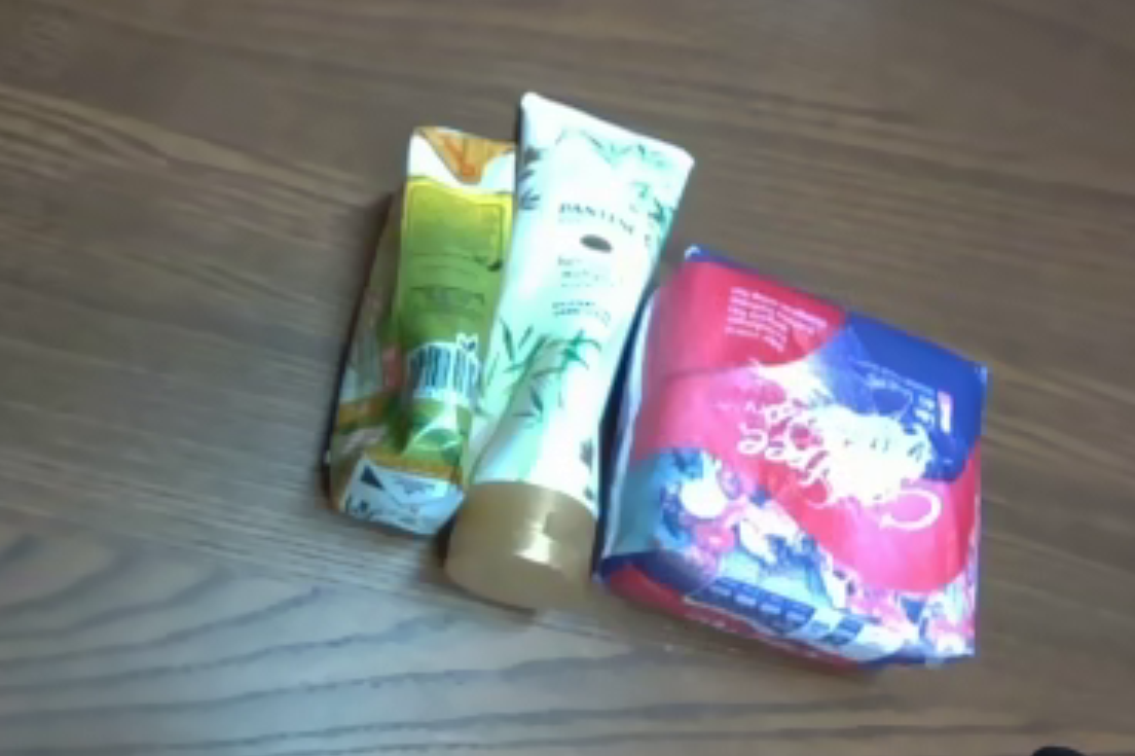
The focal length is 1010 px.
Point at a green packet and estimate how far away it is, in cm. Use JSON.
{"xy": [411, 381], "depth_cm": 31.1}
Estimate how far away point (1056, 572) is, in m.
0.431
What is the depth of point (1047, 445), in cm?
45.0
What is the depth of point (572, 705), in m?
0.355
